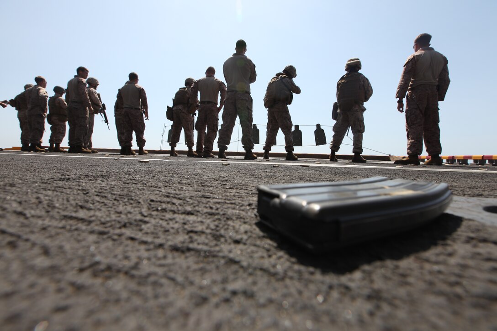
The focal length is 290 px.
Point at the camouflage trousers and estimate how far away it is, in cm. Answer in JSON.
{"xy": [423, 120], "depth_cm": 402.0}
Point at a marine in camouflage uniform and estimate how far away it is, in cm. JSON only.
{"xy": [423, 100], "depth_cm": 396.4}
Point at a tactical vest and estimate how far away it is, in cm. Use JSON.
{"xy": [349, 91], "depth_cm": 455.0}
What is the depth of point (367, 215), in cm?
104.7
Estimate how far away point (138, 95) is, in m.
5.61
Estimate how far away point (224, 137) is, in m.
4.63
